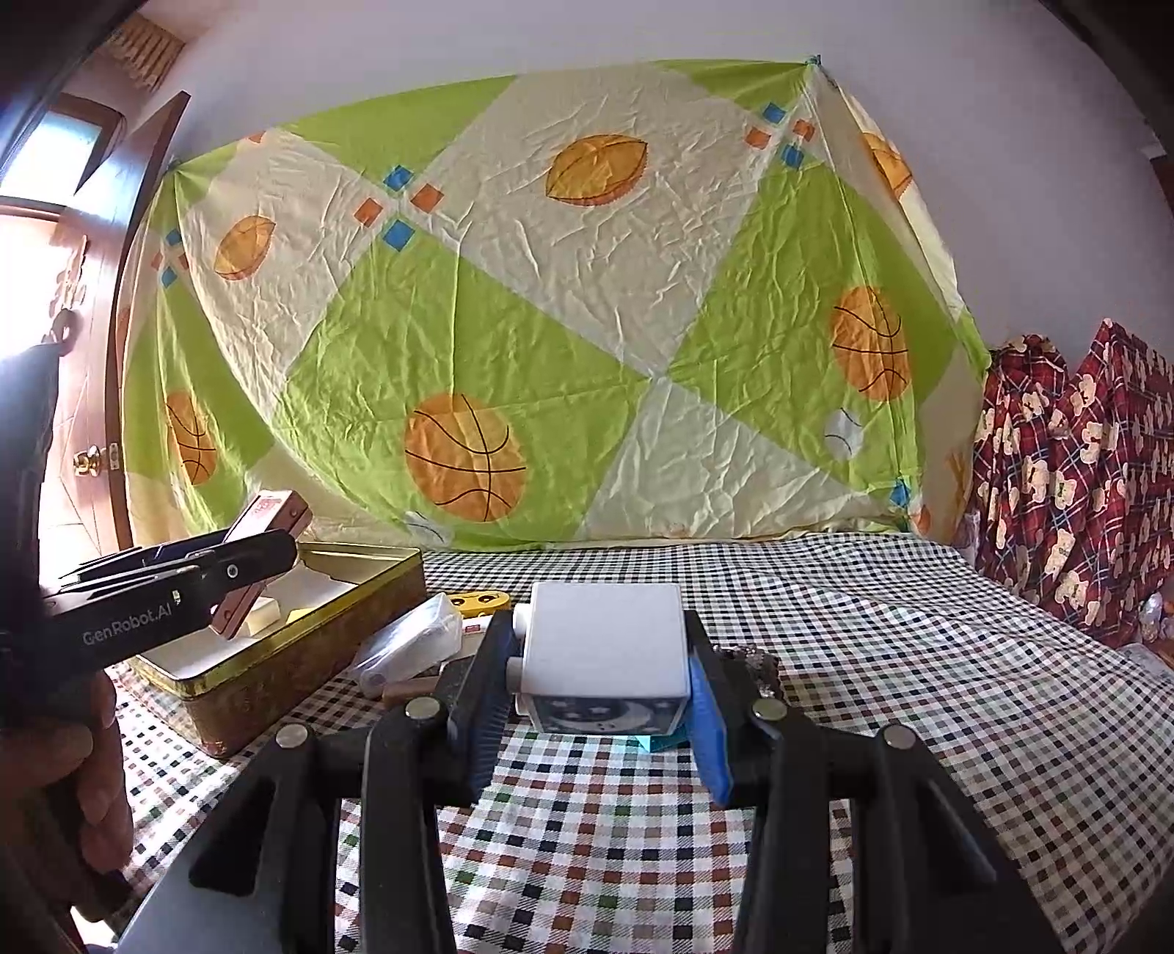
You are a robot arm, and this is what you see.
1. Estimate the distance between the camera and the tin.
23.4 cm or so.
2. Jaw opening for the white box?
Approximately 3.8 cm.
